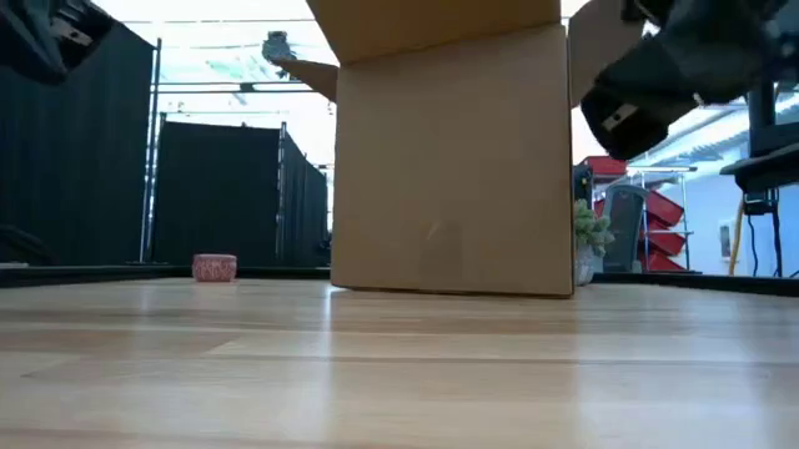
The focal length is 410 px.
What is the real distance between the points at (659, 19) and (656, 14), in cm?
0.4
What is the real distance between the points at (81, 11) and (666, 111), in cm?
44.1
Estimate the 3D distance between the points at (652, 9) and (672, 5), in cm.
1.3
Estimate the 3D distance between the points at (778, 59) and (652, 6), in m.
0.087
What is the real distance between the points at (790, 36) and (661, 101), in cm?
6.3
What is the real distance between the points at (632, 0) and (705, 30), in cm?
7.6
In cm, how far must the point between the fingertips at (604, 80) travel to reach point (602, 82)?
0.2
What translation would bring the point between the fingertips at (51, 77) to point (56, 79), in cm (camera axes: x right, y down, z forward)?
0.2, 0.0, 0.1
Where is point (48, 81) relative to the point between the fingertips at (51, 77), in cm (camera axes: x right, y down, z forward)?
-0.1, 0.3, -0.2
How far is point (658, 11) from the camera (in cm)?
28.1
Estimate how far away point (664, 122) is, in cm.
26.9
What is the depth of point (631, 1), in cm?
28.7
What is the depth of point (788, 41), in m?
0.215
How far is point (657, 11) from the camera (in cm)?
28.1
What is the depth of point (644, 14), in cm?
28.7
